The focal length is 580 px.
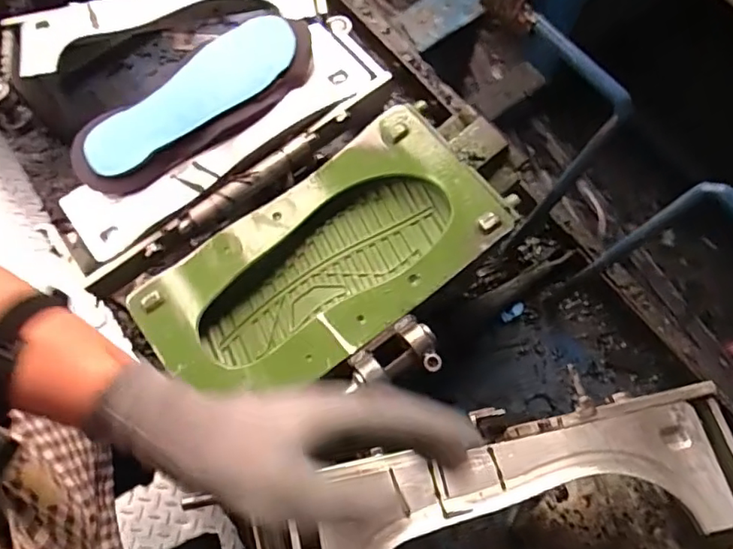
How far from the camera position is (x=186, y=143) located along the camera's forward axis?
54.5cm

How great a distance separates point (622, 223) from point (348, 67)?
1.047 meters

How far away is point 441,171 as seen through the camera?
55.8 cm

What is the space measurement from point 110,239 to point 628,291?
57.8 centimetres

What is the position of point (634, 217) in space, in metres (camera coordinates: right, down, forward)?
(0.631, -0.136, 1.423)

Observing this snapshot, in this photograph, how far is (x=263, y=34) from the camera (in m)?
0.574

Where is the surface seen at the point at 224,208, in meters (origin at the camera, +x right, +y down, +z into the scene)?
(-0.138, -0.064, 0.547)

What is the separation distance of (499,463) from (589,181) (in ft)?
3.590

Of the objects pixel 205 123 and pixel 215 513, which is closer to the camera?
pixel 205 123

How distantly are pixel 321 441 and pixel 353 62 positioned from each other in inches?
16.95

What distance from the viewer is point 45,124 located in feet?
2.345

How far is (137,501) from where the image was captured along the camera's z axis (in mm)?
1219

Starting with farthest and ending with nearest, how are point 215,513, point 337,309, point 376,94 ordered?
1. point 215,513
2. point 376,94
3. point 337,309

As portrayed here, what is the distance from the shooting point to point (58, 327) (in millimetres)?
333

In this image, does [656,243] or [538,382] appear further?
[656,243]

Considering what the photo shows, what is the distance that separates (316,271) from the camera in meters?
0.568

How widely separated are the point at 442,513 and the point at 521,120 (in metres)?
1.303

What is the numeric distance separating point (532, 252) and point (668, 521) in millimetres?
310

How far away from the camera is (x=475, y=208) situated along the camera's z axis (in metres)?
0.544

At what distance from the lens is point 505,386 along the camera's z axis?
670 millimetres

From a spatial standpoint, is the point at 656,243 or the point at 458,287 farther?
the point at 656,243

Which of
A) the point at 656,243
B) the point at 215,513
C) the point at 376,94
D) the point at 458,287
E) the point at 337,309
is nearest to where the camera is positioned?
the point at 337,309

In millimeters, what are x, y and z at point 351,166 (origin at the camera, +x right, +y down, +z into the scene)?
(-16, -106, 564)
